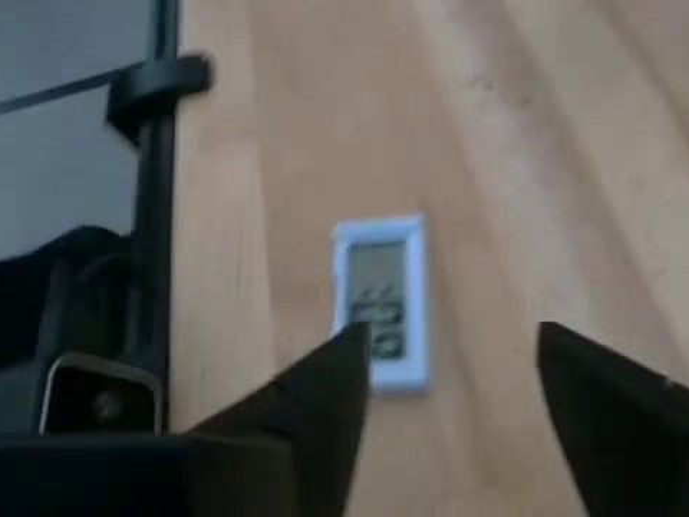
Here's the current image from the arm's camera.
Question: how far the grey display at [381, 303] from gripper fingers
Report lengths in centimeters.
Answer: 6.5 centimetres.

